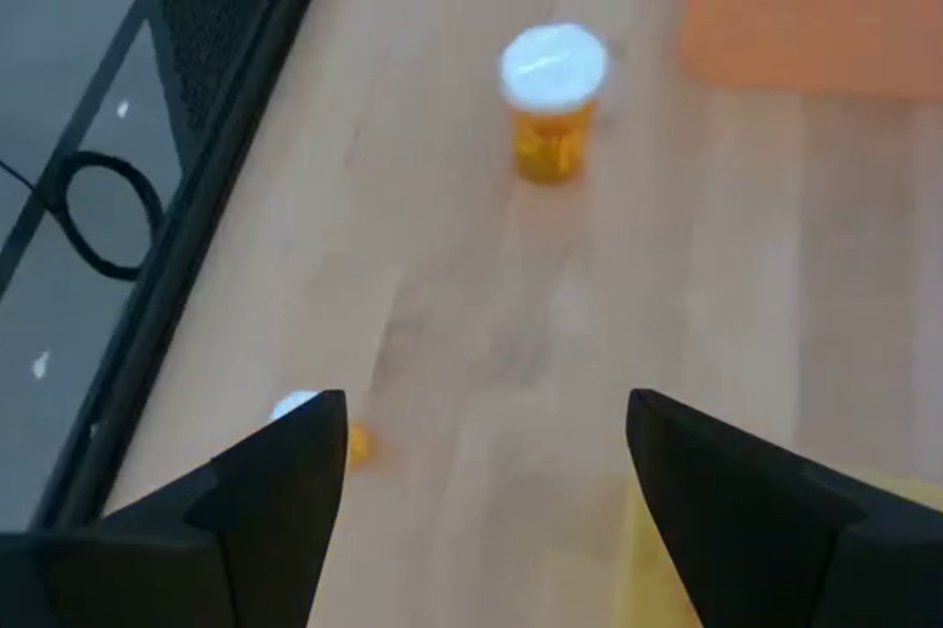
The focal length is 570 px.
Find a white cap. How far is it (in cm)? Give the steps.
Pixel: (557, 58)
Opposite edges: (502, 68), (606, 68)
Apparent size = 606 - 502 = 104 px
Physical size ≈ 4.4 cm
Distance = focal length × physical size / apparent size = 570 × 4.4 / 104 = 24.1 cm
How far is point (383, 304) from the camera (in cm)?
28.6
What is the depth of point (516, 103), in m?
0.242
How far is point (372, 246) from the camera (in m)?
0.298
